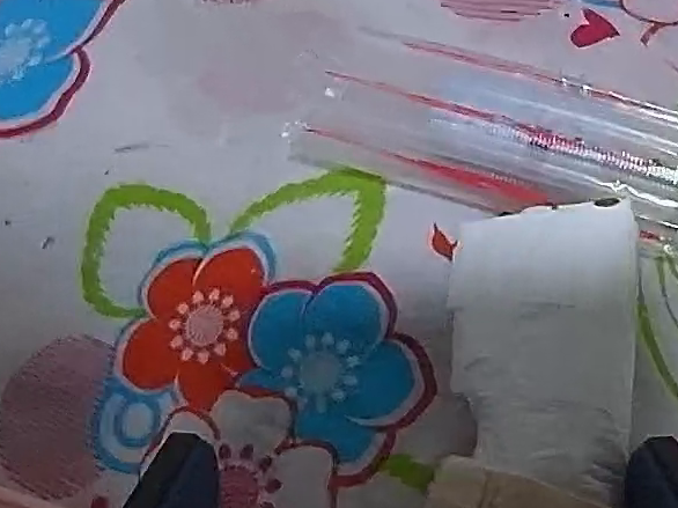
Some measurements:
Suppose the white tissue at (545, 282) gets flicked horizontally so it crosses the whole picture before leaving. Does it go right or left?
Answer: left
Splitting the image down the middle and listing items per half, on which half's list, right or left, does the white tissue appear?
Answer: right
